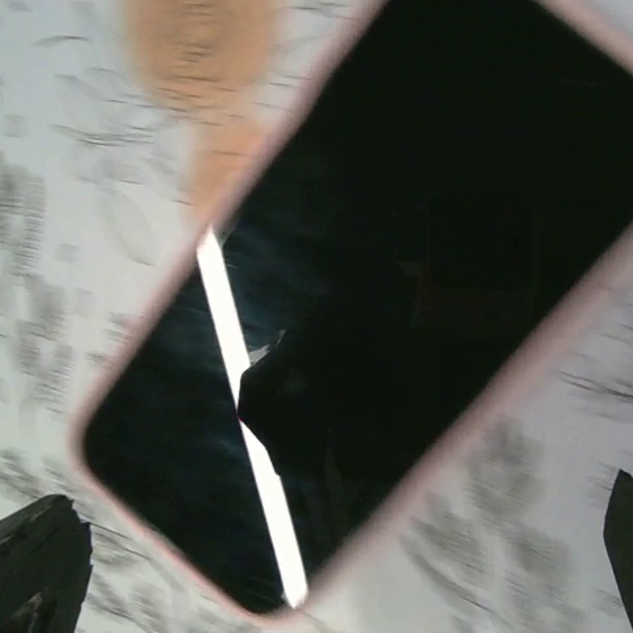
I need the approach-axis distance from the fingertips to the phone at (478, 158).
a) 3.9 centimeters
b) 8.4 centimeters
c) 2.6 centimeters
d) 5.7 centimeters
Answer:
d) 5.7 centimeters
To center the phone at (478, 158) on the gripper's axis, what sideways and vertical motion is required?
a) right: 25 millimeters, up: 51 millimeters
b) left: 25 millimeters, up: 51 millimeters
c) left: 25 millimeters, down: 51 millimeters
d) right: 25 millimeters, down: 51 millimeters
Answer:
a) right: 25 millimeters, up: 51 millimeters
